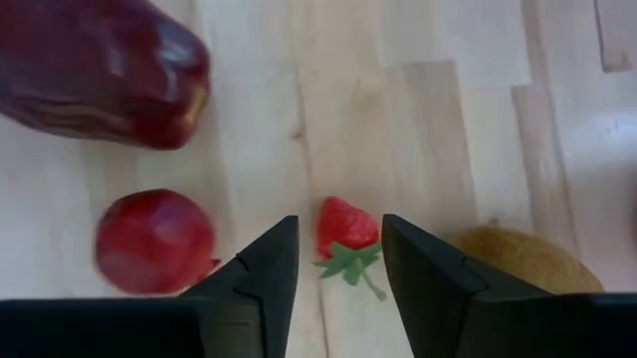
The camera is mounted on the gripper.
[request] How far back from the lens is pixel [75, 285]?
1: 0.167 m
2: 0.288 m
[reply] 1
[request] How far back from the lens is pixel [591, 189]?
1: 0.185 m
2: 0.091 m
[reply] 1
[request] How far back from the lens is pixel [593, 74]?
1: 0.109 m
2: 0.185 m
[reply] 2
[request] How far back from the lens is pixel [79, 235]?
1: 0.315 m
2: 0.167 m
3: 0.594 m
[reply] 2
